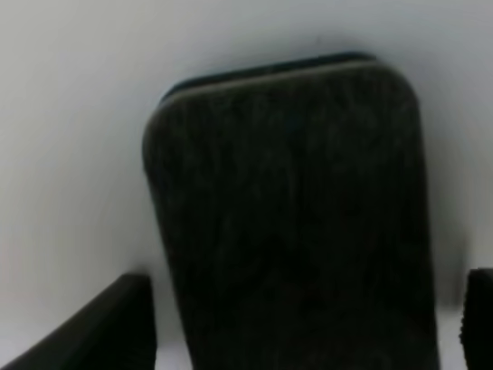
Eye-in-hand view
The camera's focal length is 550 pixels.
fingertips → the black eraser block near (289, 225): 1 in
